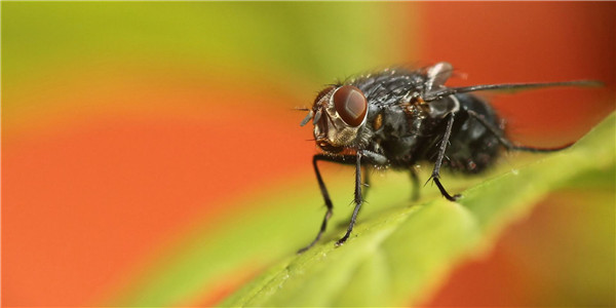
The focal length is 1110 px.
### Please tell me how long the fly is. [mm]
~11 mm

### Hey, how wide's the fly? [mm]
~5 mm

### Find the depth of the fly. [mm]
~43 mm

